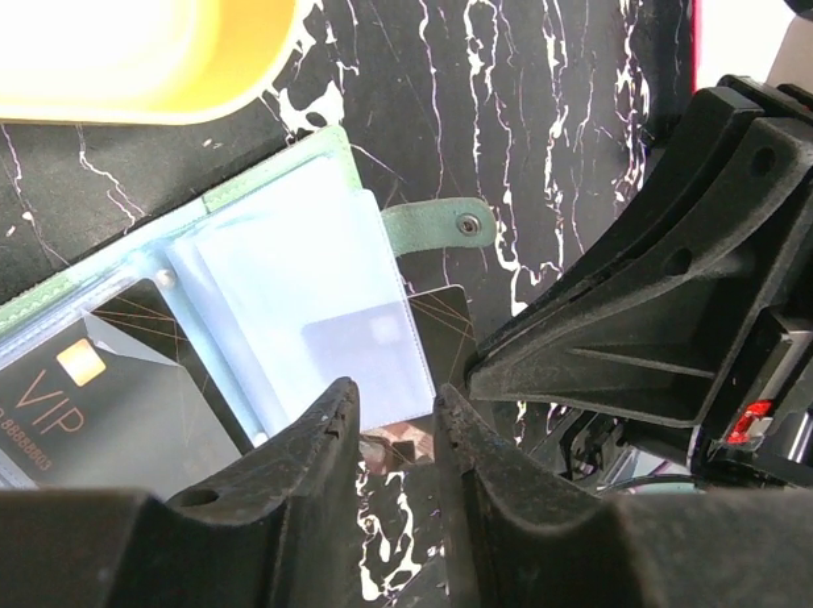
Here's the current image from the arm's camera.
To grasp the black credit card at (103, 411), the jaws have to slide left.
